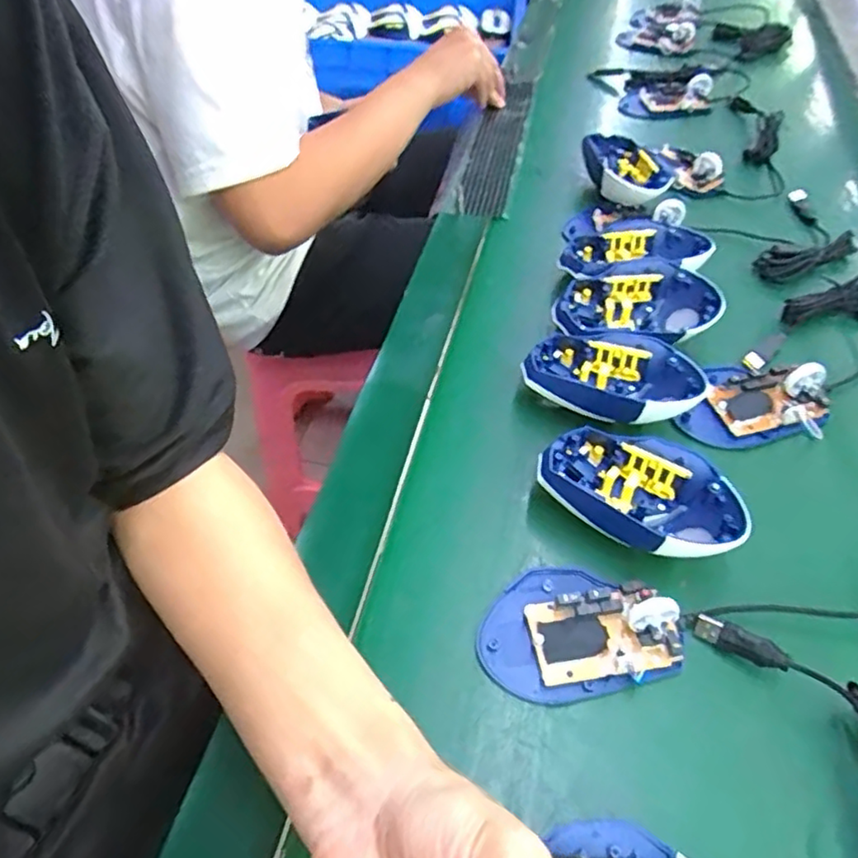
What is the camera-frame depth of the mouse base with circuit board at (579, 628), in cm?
35.0
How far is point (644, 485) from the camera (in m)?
0.374
